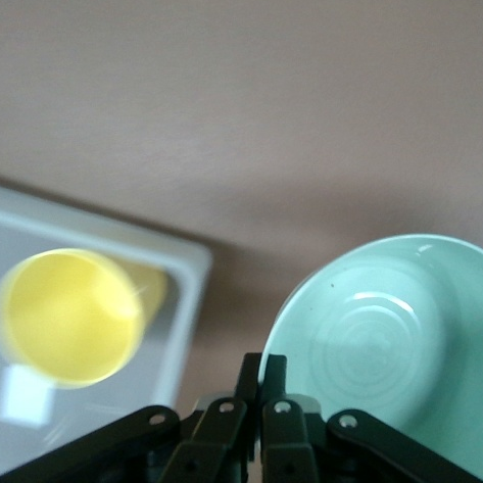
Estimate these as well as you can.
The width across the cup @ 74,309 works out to 8.0 centimetres.
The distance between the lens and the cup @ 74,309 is 27.1 centimetres.
